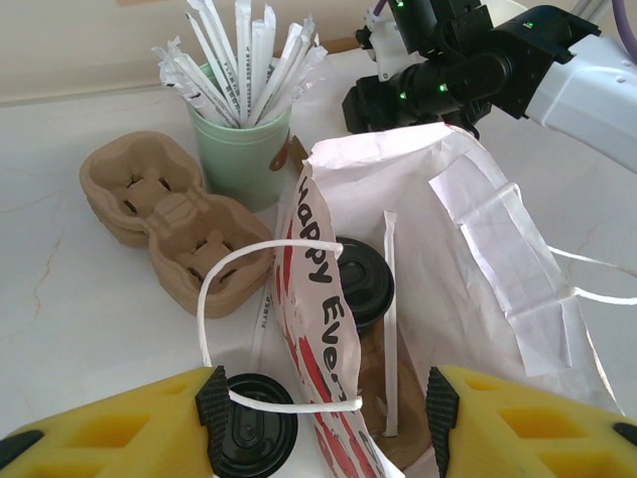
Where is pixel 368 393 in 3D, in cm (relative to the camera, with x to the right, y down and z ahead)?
(5.3, 16.4, 42.0)

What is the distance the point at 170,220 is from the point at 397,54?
0.293 m

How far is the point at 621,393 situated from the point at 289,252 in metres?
0.472

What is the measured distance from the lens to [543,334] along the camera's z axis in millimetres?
239

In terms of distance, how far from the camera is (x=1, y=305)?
423mm

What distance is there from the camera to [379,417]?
1.349 ft

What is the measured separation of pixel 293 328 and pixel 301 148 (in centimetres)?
29.8

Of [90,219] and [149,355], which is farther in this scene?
[90,219]

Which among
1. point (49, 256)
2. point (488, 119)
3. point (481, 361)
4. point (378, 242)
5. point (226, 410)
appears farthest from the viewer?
point (488, 119)

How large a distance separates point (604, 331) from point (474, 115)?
0.347 m

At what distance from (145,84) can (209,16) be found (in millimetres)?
275

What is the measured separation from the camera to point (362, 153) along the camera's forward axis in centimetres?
25.8

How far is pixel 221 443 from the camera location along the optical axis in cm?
9.1

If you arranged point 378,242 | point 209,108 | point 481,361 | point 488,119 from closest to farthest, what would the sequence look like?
point 481,361, point 209,108, point 378,242, point 488,119

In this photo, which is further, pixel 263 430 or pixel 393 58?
pixel 393 58

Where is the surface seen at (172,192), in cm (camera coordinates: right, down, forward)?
(-16.5, -5.3, 44.9)

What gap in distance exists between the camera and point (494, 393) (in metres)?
0.074

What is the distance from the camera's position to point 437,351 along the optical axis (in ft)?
1.168

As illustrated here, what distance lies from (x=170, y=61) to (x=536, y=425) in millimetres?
367

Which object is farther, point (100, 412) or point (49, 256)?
point (49, 256)

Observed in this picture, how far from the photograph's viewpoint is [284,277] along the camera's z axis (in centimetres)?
28.2

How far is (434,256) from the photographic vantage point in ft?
1.073

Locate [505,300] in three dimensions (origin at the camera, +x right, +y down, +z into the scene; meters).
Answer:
(0.125, 0.041, 0.263)
